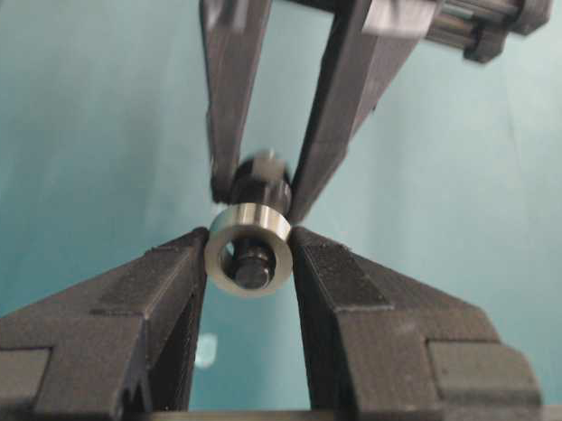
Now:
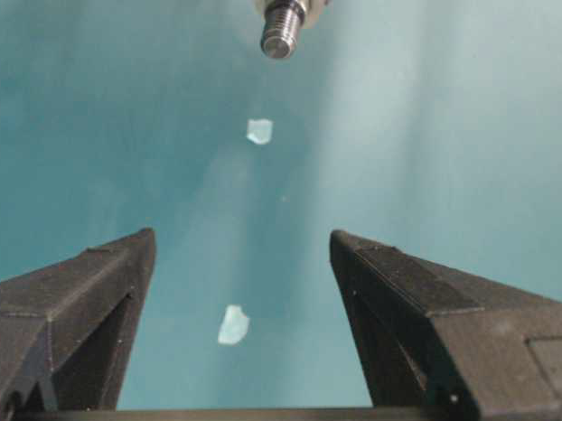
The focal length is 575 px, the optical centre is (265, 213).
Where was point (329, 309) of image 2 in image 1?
out of view
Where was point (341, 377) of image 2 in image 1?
out of view
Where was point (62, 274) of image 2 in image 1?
on the gripper
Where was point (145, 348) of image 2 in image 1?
out of view
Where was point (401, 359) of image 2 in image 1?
on the gripper
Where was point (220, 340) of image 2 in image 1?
out of view
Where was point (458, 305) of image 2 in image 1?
on the gripper
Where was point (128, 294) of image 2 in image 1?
on the gripper
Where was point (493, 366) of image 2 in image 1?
on the gripper
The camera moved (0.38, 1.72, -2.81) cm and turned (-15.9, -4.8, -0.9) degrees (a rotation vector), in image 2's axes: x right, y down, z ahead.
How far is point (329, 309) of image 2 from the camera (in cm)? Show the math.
Same point in image 1: out of view, so can't triangulate
Estimated depth: about 26.2 cm
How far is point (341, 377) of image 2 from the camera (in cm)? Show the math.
Same point in image 1: out of view, so can't triangulate
Estimated depth: about 25.8 cm
